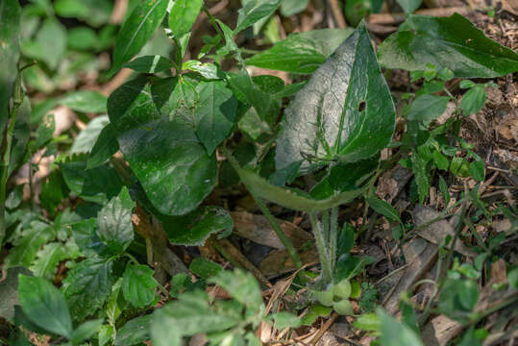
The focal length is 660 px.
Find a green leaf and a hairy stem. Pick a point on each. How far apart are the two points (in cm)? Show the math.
Green leaf: at (339, 110), depth: about 46.6 cm
Hairy stem: at (321, 249), depth: about 44.7 cm
Difference in the image plane: about 9.7 cm
Depth difference = 46.6 - 44.7 = 1.9 cm
Straight-line distance = sqrt(difference in the image plane^2 + depth difference^2) = sqrt(9.7^2 + 1.9^2) = 9.9 cm
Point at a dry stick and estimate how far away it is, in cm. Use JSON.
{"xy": [421, 12], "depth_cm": 62.2}
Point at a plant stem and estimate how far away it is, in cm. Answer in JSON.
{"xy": [267, 214], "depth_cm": 48.6}
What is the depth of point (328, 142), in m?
0.463
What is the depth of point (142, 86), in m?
0.494
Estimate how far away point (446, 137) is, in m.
0.499
